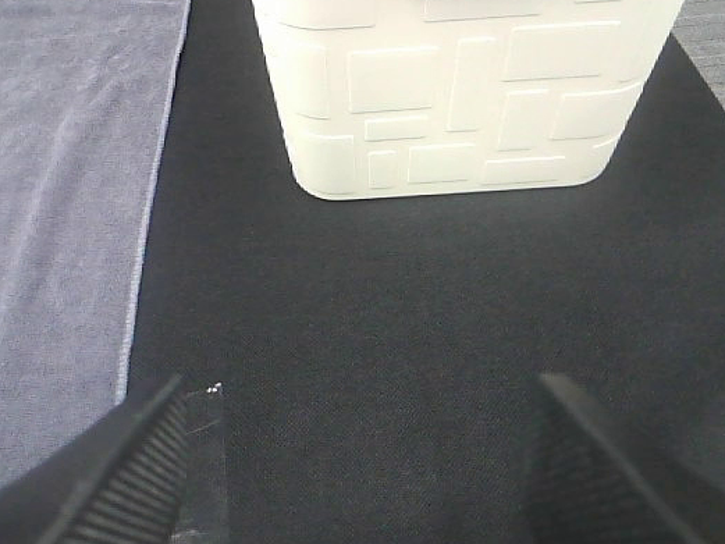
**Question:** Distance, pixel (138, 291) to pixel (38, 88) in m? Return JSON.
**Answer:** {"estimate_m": 0.216}

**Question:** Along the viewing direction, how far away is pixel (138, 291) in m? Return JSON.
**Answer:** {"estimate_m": 0.420}

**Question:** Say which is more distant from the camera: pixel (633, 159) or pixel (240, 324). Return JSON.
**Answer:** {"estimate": "pixel (633, 159)"}

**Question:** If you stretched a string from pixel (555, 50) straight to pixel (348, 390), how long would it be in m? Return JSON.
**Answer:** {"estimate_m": 0.211}

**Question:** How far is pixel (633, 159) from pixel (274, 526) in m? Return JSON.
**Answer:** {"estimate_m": 0.335}

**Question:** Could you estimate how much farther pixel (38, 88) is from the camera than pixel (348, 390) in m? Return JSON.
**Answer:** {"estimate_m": 0.144}

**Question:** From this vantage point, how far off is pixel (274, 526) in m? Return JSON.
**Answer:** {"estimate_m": 0.342}

